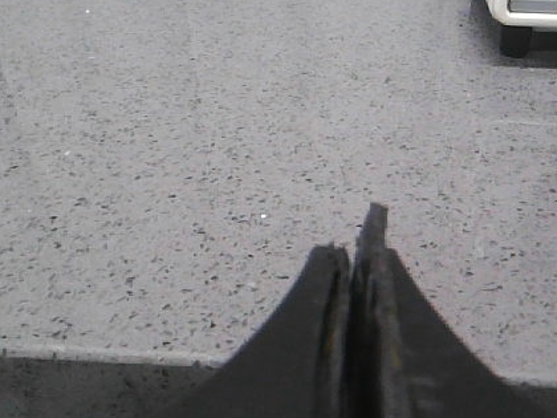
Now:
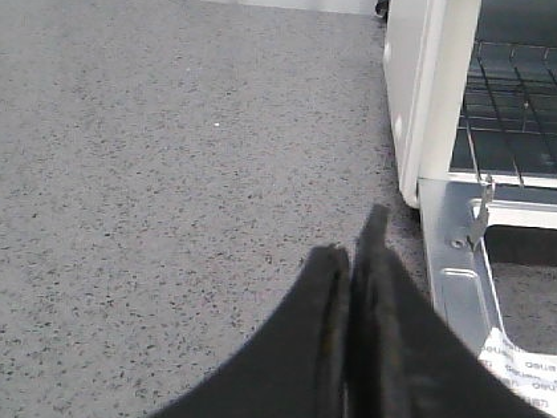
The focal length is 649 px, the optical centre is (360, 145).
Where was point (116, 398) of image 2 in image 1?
[208, 163]
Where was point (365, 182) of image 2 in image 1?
[449, 32]
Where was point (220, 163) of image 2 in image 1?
[300, 21]
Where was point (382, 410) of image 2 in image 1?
on the gripper
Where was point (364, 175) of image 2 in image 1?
[448, 28]
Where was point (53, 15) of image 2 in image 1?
out of view
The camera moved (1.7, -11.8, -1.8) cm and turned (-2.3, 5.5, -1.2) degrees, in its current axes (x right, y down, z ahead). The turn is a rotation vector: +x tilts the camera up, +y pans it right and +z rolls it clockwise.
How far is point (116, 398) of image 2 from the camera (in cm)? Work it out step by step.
In image 1: (208, 163)
Lens distortion: small
Corrected for the turn = (208, 163) rotated by (2.3, -5.5, 1.2) degrees = (141, 133)
Shift in y = 133 - 398 = -265 px
Pixels from centre = 133 - 145 = -12 px
Depth = (focal length · move down - pixels from centre · move ahead) / shift = (649 · (-11.8) - (-12) · (-1.8)) / (-265) = (-7658.2 - 21.6) / (-265) = -7679.8 / (-265) = 29.0 cm
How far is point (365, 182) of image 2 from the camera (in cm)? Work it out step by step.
In image 1: (449, 32)
Lens distortion: small
Corrected for the turn = (449, 32) rotated by (2.3, -5.5, 1.2) degrees = (389, 7)
Shift in y = 7 - 182 = -175 px
Pixels from centre = 7 - 145 = -138 px
Depth = (focal length · move down - pixels from centre · move ahead) / shift = (649 · (-11.8) - (-138) · (-1.8)) / (-175) = (-7658.2 - 248.4) / (-175) = -7906.6 / (-175) = 45.2 cm
